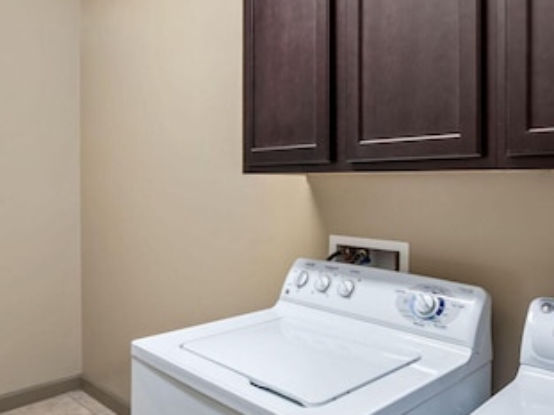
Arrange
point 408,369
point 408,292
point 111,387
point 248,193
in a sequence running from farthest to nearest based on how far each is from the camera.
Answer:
point 111,387 > point 248,193 > point 408,292 > point 408,369

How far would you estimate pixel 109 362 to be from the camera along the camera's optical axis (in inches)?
116

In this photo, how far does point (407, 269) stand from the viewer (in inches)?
60.4

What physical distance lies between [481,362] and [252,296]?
100cm

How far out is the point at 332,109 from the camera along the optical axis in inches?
52.6

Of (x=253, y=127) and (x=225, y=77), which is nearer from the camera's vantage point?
(x=253, y=127)

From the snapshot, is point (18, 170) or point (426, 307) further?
point (18, 170)

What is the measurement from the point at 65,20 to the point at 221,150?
1.60 m

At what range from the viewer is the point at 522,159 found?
0.98m

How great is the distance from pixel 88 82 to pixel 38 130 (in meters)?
0.39

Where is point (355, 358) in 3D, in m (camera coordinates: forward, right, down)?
(1.24, 0.19, 0.35)

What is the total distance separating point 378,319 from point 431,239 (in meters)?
0.28

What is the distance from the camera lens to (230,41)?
208 cm

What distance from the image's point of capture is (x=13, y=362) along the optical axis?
9.74 feet

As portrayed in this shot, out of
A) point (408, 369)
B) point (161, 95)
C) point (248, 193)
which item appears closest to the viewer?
point (408, 369)

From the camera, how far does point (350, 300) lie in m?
1.50

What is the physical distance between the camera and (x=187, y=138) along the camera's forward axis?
2329 millimetres

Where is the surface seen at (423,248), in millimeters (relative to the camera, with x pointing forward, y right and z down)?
(1507, 429, 117)

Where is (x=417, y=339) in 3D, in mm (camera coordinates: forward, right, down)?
(1317, 357, 329)

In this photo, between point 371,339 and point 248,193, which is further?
point 248,193

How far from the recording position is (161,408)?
1290 mm

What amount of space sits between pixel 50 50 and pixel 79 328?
1642 millimetres

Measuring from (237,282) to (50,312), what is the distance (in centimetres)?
153
